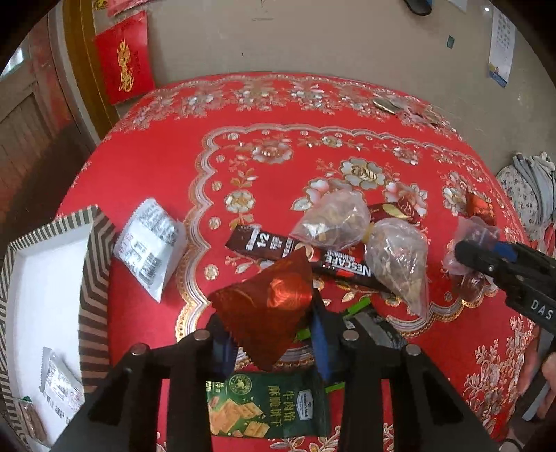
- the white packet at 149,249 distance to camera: 14.0 centimeters
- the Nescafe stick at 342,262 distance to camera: 15.2 centimeters
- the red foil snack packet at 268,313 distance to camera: 8.1 centimeters
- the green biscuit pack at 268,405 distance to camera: 10.0 centimeters
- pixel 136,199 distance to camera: 19.0 centimeters
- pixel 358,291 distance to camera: 15.1 centimeters
